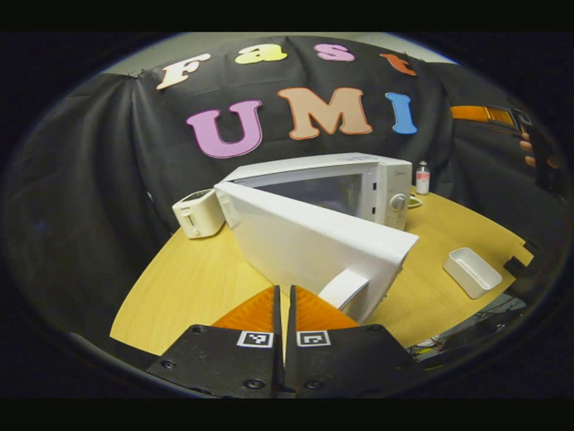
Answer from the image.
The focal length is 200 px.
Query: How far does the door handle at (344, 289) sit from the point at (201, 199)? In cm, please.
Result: Around 56.8 cm, point to point.
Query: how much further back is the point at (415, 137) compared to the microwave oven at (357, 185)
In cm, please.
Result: The gap is 27.3 cm.
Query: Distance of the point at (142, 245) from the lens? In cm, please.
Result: 67.7 cm, roughly.
